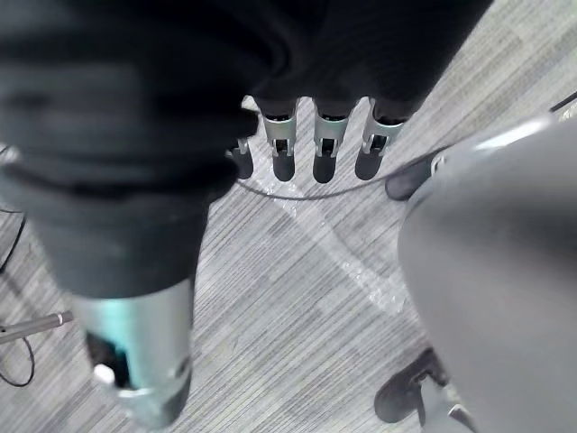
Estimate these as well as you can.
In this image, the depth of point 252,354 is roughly 629 mm.
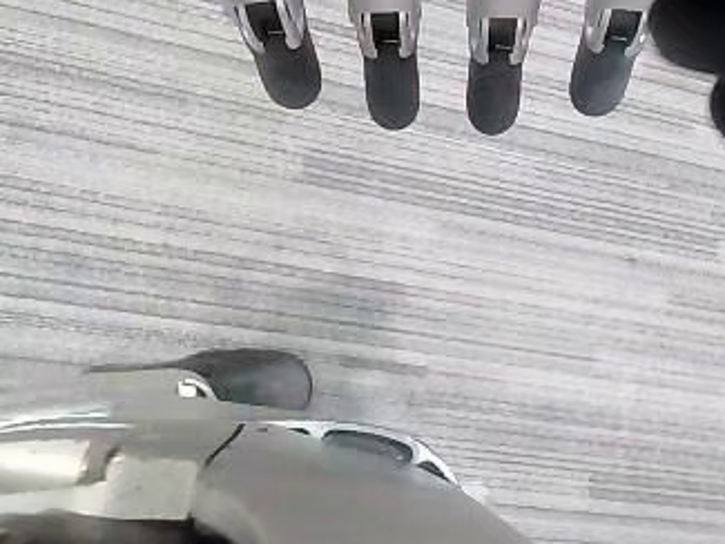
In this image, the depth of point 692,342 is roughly 656 mm.
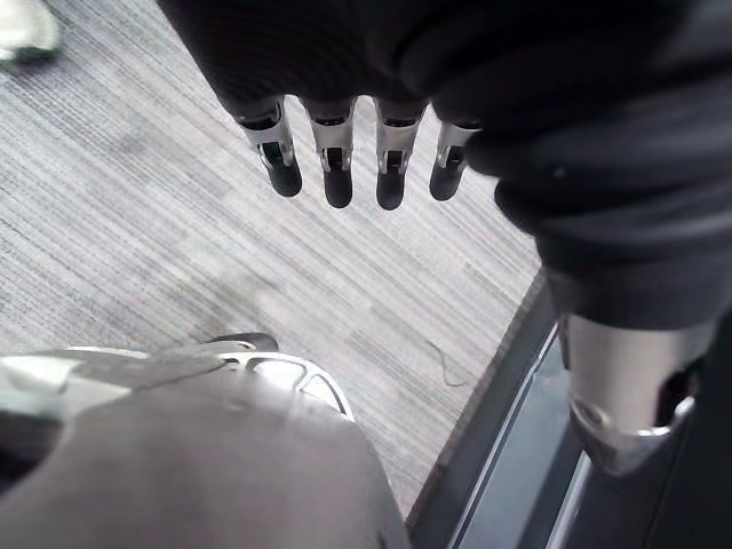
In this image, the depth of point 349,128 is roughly 144 mm.
